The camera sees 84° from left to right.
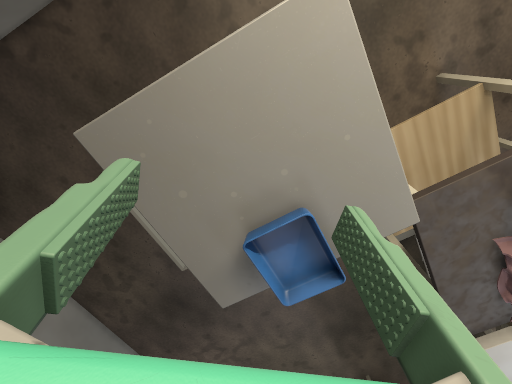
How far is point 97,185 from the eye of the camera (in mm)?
103

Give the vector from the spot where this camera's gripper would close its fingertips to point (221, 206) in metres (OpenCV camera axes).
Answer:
(-0.048, 0.017, 0.296)

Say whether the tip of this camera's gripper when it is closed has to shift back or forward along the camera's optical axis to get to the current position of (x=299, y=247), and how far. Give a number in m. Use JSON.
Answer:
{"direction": "forward", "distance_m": 0.335}

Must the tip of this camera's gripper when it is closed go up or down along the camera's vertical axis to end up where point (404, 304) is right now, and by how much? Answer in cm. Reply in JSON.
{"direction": "down", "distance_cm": 3.2}

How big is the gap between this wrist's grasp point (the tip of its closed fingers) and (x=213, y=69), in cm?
26.8

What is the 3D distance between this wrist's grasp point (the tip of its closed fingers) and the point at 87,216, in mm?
74

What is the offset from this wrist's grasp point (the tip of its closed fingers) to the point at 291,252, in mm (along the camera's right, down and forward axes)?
(67, 98, 339)

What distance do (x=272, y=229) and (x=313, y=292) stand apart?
6.15 inches

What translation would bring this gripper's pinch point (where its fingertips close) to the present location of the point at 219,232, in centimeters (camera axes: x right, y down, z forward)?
(-5.4, 6.1, 31.7)

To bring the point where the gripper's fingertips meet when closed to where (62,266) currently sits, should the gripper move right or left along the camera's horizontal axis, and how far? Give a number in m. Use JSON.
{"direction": "left", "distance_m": 0.046}

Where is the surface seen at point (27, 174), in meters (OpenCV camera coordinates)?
(-1.063, -0.081, 1.313)

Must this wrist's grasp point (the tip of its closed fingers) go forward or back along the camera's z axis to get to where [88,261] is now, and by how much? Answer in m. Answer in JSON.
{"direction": "back", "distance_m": 0.051}

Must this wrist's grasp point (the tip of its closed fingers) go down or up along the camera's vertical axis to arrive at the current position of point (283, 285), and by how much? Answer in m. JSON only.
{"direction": "down", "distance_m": 0.165}

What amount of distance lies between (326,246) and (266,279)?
113mm

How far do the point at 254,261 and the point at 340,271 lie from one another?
0.147 metres

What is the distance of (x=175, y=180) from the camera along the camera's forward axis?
41.9 cm

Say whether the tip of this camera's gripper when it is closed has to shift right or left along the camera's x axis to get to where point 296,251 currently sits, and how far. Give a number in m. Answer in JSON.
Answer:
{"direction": "right", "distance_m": 0.076}

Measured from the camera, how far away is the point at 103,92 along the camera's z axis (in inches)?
46.26

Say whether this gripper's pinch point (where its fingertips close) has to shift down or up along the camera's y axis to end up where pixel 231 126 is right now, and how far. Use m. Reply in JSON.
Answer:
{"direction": "up", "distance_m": 0.096}

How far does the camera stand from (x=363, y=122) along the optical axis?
15.56 inches
